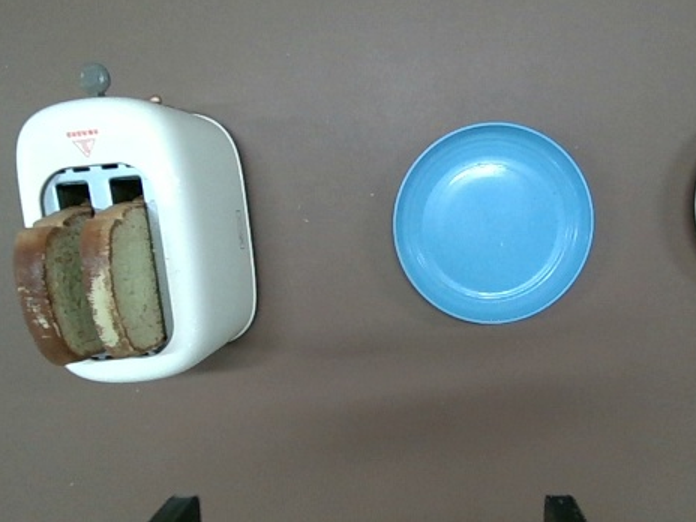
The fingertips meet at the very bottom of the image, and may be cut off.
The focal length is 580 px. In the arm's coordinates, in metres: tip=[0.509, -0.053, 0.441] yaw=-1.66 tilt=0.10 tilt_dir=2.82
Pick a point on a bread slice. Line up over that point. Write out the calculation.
Bread slice: at (48, 273)
Going straight down, the gripper lands at: (411, 269)
Gap right in the image ≈ -0.237 m
Gap up in the image ≈ 0.033 m
Image right, in the arm's axes = (cos(yaw), sin(yaw)) = (cos(-1.66), sin(-1.66)) = (-0.089, -0.996)
Image up, in the arm's axes = (-sin(yaw), cos(yaw)) = (0.996, -0.089)
Move = gap right × image right + gap up × image up = -0.237 × (-0.089, -0.996) + 0.033 × (0.996, -0.089) = (0.054, 0.233) m
Target = tip + move = (0.509, -0.053) + (0.054, 0.233) = (0.563, 0.180) m
Distance to move = √(0.054² + 0.233²) = 0.239 m
Lined up already (within 0.02 m)? 0.239 ≥ 0.02, so no
